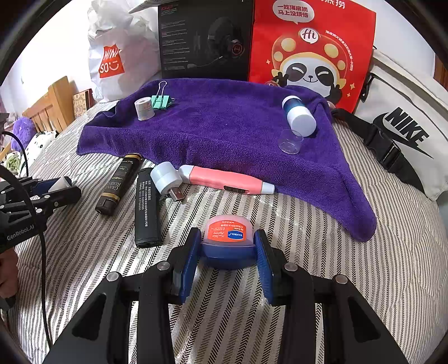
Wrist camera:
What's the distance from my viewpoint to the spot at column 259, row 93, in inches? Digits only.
10.5
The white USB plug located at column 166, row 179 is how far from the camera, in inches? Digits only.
5.2
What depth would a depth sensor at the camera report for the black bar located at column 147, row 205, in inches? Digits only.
5.1
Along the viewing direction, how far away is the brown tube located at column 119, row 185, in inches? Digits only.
5.7
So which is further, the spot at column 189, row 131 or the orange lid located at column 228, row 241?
spot at column 189, row 131
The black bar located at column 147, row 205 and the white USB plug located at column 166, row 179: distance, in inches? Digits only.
1.0
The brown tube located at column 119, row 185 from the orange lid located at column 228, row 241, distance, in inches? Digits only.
4.7
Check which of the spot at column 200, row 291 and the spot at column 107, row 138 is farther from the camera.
spot at column 107, row 138
